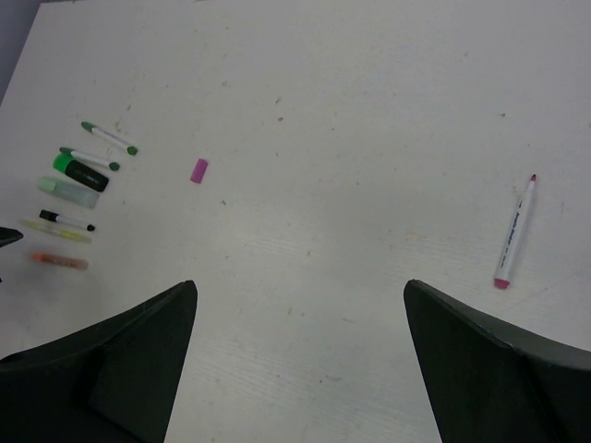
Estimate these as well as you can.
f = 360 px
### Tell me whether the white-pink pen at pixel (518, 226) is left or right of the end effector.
right

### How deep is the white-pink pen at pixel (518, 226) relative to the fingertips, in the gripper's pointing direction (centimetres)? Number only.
13.2

